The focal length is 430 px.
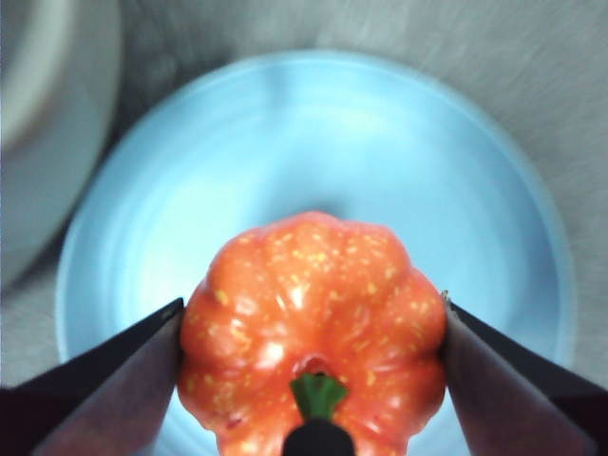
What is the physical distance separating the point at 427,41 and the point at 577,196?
0.107 metres

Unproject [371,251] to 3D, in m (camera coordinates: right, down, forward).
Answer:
(0.016, 0.006, 0.112)

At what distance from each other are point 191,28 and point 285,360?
0.575 feet

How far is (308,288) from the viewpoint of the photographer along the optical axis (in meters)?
0.105

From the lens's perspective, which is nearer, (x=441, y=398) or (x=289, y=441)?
(x=289, y=441)

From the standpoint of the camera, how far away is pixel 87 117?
0.152 metres

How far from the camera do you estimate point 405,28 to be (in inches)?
8.51

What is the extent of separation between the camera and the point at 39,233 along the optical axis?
15.6 cm

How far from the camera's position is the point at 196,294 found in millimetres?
116

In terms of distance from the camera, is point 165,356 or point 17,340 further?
point 17,340

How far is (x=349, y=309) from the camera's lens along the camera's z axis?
4.12 inches

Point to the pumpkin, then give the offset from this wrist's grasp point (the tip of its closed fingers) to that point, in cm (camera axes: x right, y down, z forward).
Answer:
(313, 286), offset (0.0, -1.1, -2.9)

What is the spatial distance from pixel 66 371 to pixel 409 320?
0.252 feet

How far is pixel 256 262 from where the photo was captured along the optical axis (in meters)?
0.110

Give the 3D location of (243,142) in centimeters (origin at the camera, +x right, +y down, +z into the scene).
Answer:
(-3.2, -4.0, 20.0)

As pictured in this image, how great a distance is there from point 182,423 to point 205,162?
4.55 inches

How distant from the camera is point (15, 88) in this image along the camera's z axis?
4.14 inches

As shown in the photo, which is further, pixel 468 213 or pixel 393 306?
pixel 468 213
